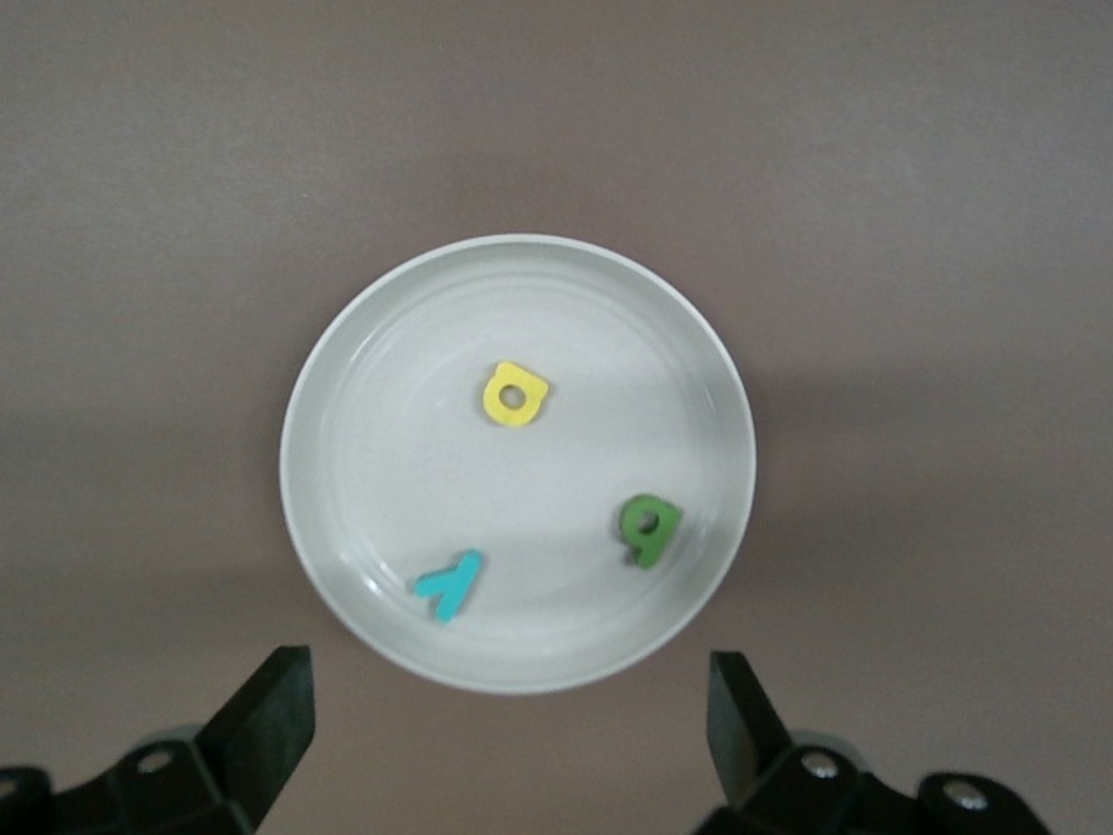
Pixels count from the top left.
I'd like to know the width of the beige plate near 333,505. Use centimetres. Tell me briefly.

19.8cm or so.

